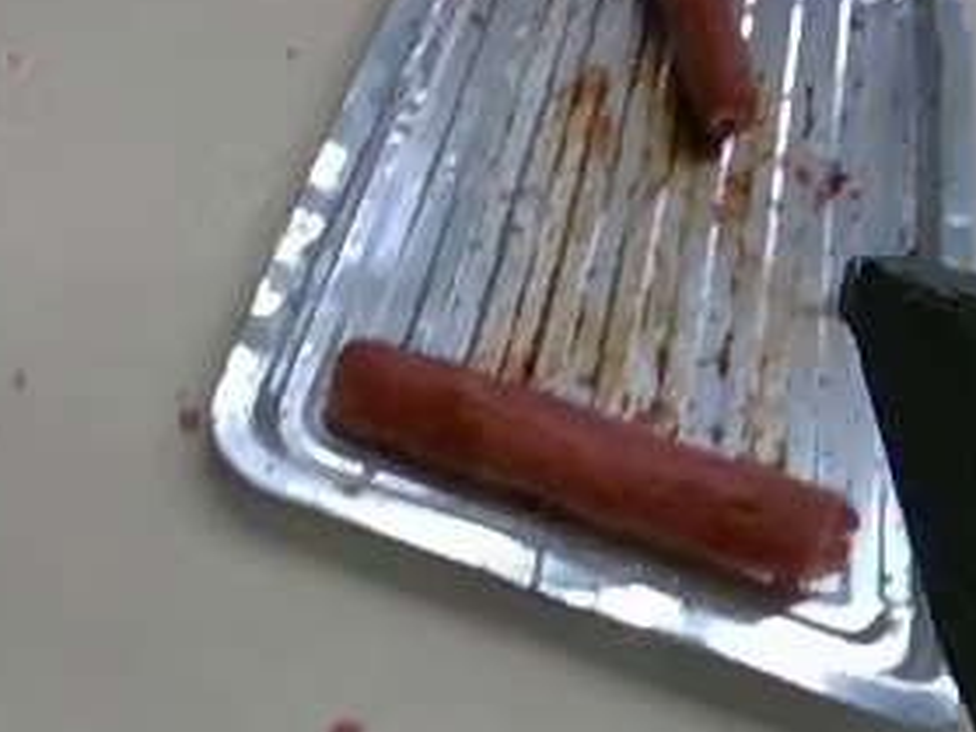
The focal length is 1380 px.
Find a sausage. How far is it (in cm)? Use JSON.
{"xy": [757, 523], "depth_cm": 23.3}
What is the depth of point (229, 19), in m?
0.32
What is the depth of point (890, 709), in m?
0.22
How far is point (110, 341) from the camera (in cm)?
25.8
